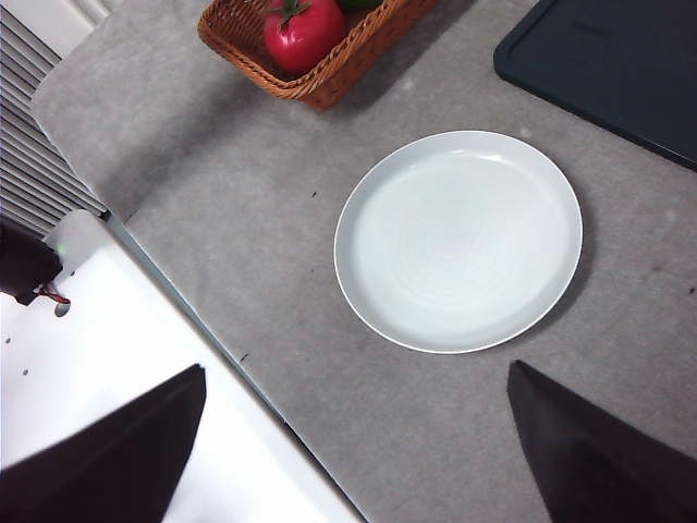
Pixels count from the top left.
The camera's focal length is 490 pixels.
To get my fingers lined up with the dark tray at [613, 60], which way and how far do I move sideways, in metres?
For the dark tray at [613, 60]: 0.208 metres right.

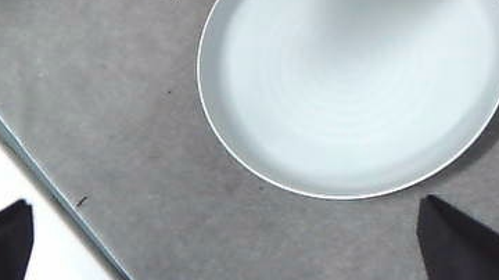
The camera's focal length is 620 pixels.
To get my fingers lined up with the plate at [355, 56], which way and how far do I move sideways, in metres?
For the plate at [355, 56]: 0.080 metres right.

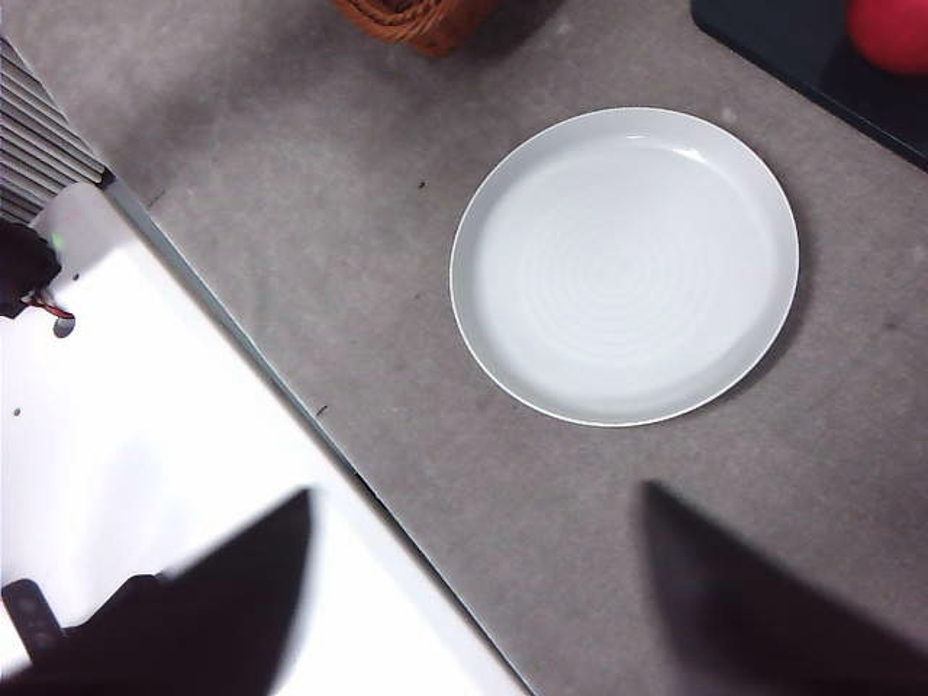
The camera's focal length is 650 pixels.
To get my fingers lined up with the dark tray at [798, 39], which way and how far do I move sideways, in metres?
For the dark tray at [798, 39]: 0.184 metres right.

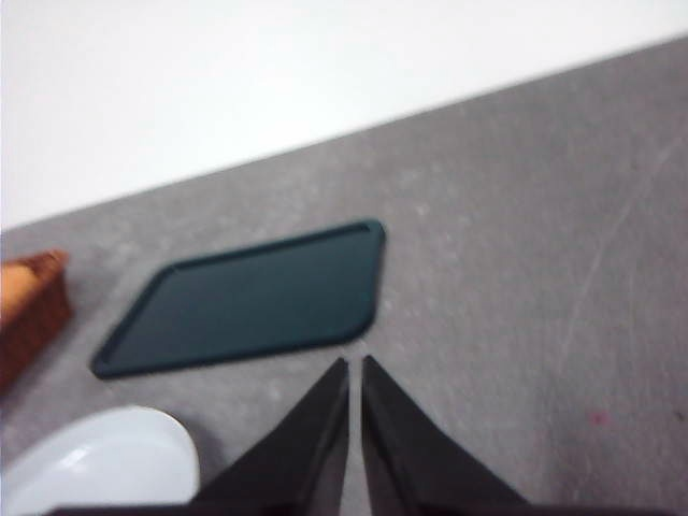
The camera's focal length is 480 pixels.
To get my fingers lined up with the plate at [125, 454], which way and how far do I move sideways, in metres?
For the plate at [125, 454]: 0.157 metres left.

